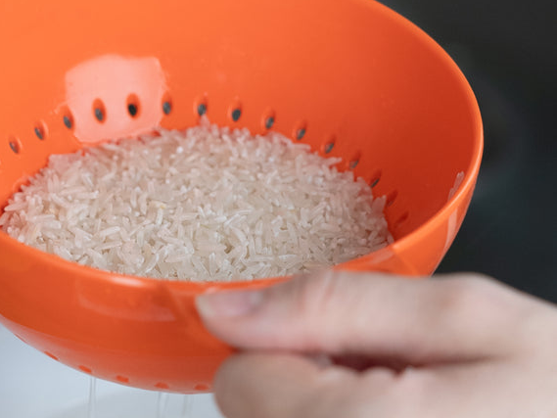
Q: Report the depth value at the pile of rice at (199,208). Report lengths in millimeters.
A: 354
Q: Determine the length of the pile of rice at (199,208). Report lengths in millimeters.
A: 100
